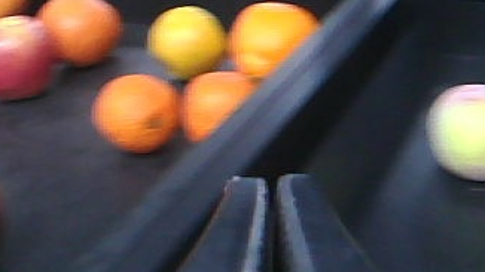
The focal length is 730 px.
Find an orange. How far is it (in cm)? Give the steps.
Position in the image: (82, 23)
Endpoints: (53, 41), (116, 9)
Size in the image = sqrt((116 - 53)**2 + (41 - 9)**2) = 71 px
Real size ~ 8.8 cm
Depth = focal length * real size / size in the image = 730 * 8.8 / 71 = 90.5 cm
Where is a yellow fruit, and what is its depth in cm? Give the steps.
Position in the image: (185, 37)
Endpoints: (163, 65), (213, 15)
Size in the image = sqrt((213 - 163)**2 + (65 - 15)**2) = 71 px
Real size ~ 7.8 cm
Depth = focal length * real size / size in the image = 730 * 7.8 / 71 = 80.2 cm
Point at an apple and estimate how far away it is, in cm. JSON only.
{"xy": [9, 57], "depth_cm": 80.0}
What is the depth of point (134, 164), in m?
0.679
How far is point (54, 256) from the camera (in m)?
0.564
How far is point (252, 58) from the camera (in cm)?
75.8
